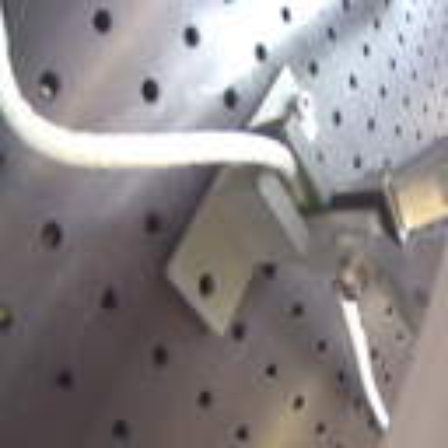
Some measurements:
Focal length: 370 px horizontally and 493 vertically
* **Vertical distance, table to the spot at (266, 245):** 0.7 inches
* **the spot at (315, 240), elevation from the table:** 1.3 inches
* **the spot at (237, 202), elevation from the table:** 0.7 inches
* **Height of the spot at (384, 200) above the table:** 2.1 inches
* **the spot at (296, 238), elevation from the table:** 1.2 inches
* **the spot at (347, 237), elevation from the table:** 1.9 inches
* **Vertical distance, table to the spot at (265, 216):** 1.0 inches
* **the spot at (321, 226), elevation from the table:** 1.4 inches
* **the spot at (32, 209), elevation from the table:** 0.0 inches
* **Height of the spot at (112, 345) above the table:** 0.0 inches
